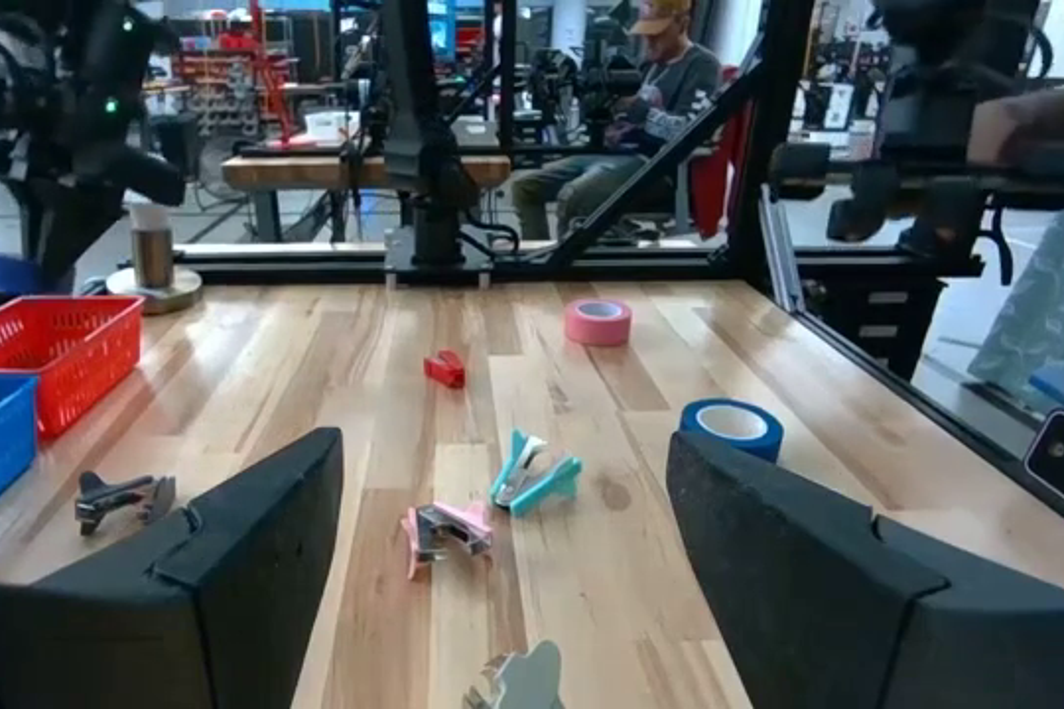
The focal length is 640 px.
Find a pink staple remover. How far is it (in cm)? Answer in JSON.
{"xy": [432, 522], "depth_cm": 34.7}
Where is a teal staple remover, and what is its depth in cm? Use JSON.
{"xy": [519, 491], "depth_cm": 38.2}
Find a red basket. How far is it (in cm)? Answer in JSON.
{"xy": [73, 361], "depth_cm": 45.6}
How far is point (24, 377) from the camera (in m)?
0.406
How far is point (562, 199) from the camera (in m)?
1.837
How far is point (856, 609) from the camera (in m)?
0.065
